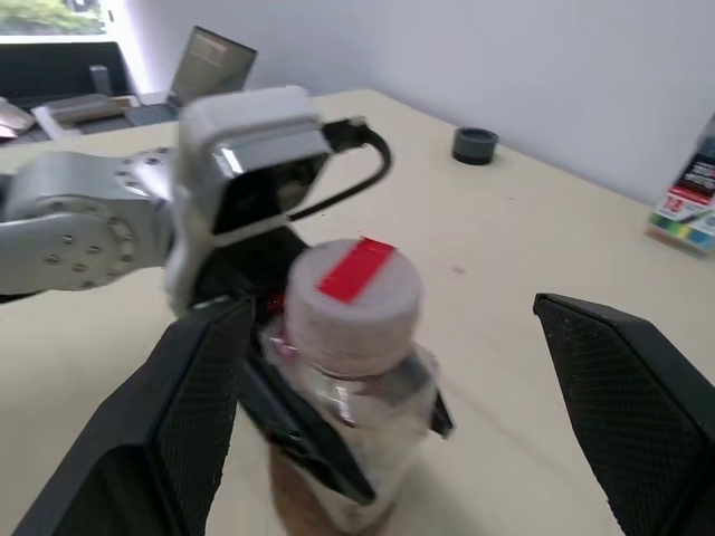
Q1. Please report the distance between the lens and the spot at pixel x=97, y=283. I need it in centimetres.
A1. ~23.3 cm

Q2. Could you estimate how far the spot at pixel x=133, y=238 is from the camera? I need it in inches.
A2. ~8.9 in

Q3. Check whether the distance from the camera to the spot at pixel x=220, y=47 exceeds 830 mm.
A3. yes

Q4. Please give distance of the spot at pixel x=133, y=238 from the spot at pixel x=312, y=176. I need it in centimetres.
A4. ~11.8 cm

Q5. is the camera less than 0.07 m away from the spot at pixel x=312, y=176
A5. no

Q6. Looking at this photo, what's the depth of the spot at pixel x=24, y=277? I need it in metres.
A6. ~0.208 m

